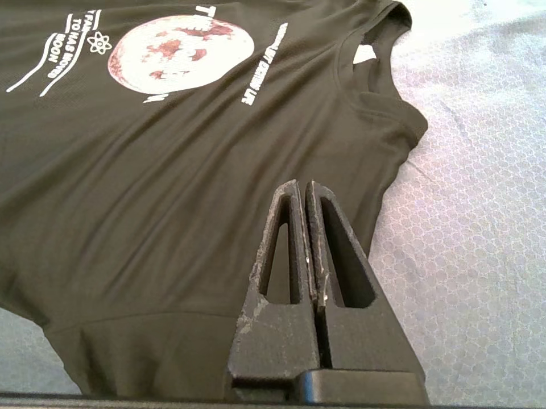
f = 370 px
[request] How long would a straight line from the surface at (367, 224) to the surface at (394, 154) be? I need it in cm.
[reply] 5.9 cm
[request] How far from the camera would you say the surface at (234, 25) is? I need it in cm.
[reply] 34.4 cm
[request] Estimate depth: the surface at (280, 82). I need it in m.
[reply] 0.290 m
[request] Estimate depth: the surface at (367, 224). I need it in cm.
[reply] 24.0 cm
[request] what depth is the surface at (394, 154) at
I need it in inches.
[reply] 10.3 in
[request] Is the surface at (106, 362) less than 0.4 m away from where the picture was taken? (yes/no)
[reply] Yes
